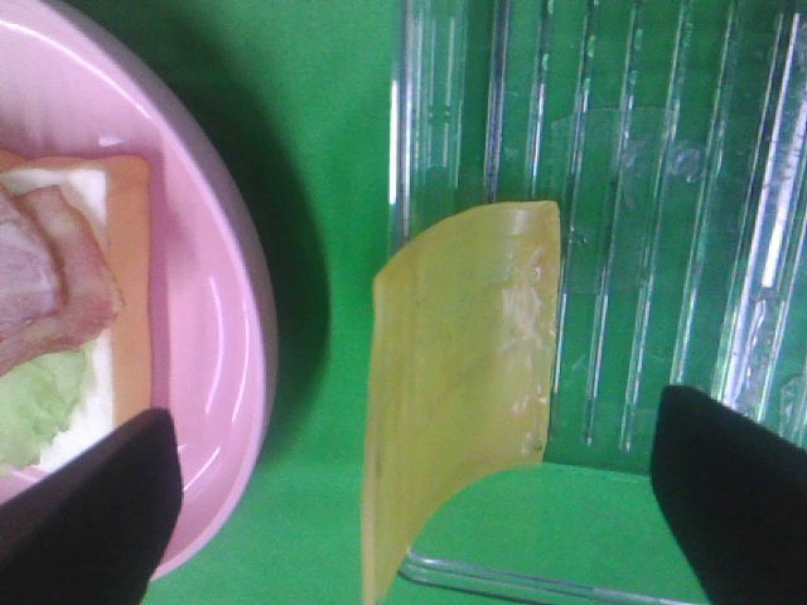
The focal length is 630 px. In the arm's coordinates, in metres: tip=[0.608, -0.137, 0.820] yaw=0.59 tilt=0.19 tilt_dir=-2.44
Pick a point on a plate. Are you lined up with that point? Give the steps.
Plate: pixel (80, 95)
Going straight down, the gripper lands at: (418, 391)
Error right in the picture ≈ -0.110 m
Error up in the picture ≈ 0.053 m
Picture right, in the arm's axes = (cos(yaw), sin(yaw)) = (cos(0.59), sin(0.59)) = (0.831, 0.556)
Picture up, in the arm's axes = (-sin(yaw), cos(yaw)) = (-0.556, 0.831)
Move = error right * picture right + error up * picture up = -0.110 * (0.831, 0.556) + 0.053 * (-0.556, 0.831) = (-0.121, -0.017) m
New position = tip + move = (0.608, -0.137) + (-0.121, -0.017) = (0.487, -0.154) m
Length of the move = sqrt((-0.121)^2 + (-0.017)^2) = 0.122 m
Lined up (within 0.02 m)? 0.122 >= 0.02, so no
